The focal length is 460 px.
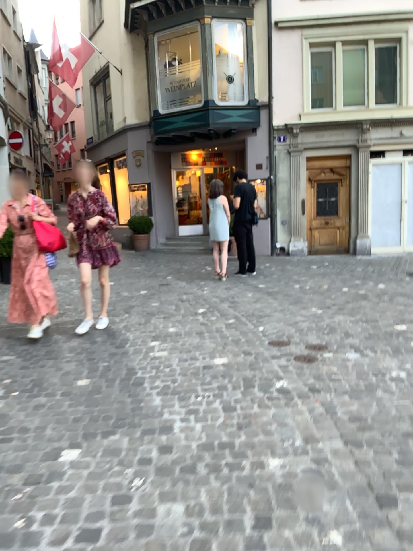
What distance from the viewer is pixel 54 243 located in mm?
4656

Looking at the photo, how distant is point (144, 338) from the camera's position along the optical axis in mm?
4469

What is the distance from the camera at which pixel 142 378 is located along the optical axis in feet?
11.3

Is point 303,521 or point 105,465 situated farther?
point 105,465

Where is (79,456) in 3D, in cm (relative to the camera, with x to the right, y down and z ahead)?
(-65, 96, 237)

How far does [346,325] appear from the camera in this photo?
14.9 feet

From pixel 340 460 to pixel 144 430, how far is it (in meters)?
1.08

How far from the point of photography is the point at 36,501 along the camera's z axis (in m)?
2.01

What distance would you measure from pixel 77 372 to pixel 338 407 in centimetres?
195

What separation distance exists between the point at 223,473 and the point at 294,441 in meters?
0.49

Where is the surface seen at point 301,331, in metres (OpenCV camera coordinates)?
(0.92, 0.60, 4.44)

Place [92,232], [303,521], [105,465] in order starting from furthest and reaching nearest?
[92,232] > [105,465] > [303,521]

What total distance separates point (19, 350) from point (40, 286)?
72cm

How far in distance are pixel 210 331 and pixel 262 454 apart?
2272 mm

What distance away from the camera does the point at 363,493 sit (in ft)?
6.58

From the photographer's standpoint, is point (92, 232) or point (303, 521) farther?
point (92, 232)

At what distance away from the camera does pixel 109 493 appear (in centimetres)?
205

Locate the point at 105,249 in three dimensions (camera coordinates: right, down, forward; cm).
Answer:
(-104, -20, 478)

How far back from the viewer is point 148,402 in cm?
302

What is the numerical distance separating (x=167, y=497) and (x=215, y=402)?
40.5 inches

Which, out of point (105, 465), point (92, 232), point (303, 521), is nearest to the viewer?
point (303, 521)

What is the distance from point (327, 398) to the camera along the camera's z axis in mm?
2988
